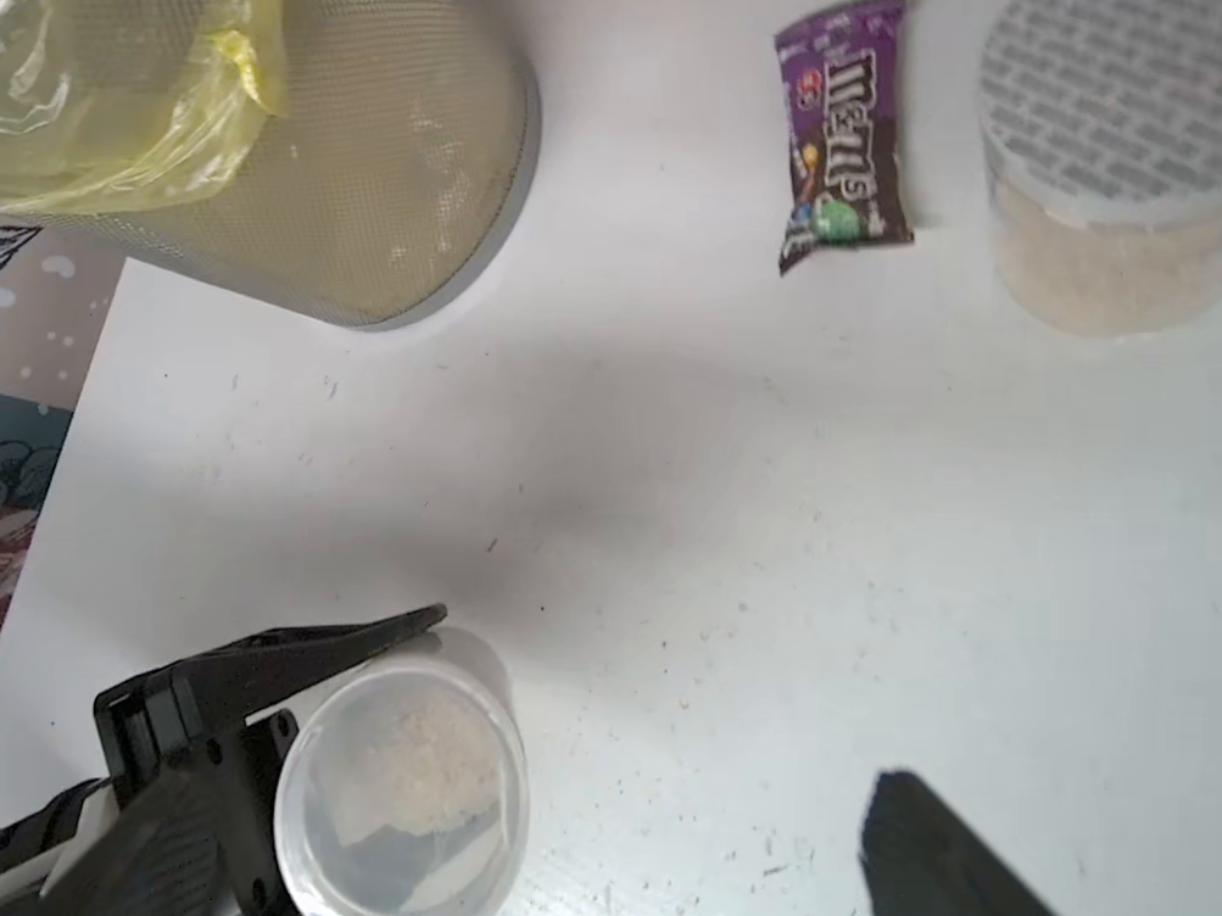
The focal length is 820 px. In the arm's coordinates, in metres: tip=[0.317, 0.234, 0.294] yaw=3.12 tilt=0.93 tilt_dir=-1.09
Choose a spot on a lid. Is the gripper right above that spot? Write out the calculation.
Lid: pixel (1165, 49)
Going straight down, the gripper lands at: (932, 696)
Error right in the image ~ 0.098 m
Error up in the image ~ 0.165 m
Image right, in the arm's axes = (cos(yaw), sin(yaw)) = (cos(3.12), sin(3.12)) = (-1.000, 0.022)
Image up, in the arm's axes = (-sin(yaw), cos(yaw)) = (-0.022, -1.000)
Move = error right * image right + error up * image up = 0.098 * (-1.000, 0.022) + 0.165 * (-0.022, -1.000) = (-0.102, -0.163) m
New position = tip + move = (0.317, 0.234) + (-0.102, -0.163) = (0.215, 0.071) m
Length of the move = sqrt((-0.102)**2 + (-0.163)**2) = 0.192 m
Lined up (within 0.02 m)? 0.192 >= 0.02, so no
